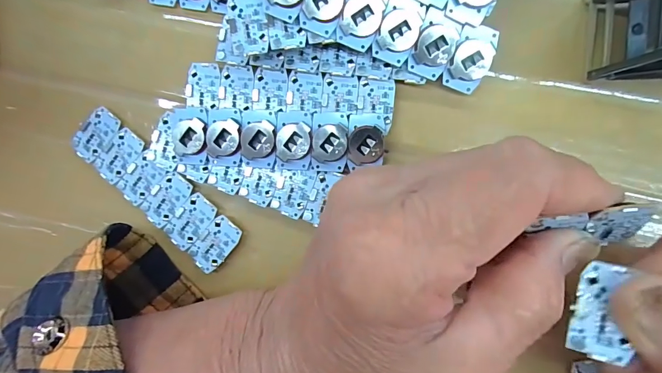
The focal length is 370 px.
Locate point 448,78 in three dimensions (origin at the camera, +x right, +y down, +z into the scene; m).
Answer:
(0.056, -0.051, 0.178)

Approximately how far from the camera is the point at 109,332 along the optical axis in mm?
145

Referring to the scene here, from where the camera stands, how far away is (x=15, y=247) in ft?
1.134

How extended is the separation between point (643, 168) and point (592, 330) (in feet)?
0.341

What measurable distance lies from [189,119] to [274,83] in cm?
4.8

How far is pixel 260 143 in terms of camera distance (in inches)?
7.37

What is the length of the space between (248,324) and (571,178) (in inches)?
4.73

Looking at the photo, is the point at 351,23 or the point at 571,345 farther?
the point at 351,23

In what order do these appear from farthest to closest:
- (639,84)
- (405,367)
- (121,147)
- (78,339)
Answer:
1. (121,147)
2. (639,84)
3. (78,339)
4. (405,367)

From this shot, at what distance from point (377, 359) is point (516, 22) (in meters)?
0.172

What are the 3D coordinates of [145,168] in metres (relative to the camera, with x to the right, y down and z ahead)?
(-0.101, -0.010, 0.203)

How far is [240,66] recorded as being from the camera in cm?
19.3

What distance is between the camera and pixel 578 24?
17.9cm

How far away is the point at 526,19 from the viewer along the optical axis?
0.603 feet

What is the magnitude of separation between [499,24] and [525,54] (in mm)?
19

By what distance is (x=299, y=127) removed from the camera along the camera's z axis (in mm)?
186

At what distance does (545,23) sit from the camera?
18.2 centimetres

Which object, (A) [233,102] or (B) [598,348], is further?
(A) [233,102]

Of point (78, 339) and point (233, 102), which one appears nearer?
point (78, 339)

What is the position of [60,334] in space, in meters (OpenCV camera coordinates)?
(-0.108, 0.059, 0.149)

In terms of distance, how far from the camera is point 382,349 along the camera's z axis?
0.319 ft

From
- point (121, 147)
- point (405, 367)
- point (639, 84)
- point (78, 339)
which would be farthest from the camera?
point (121, 147)

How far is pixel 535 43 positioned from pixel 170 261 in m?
0.221
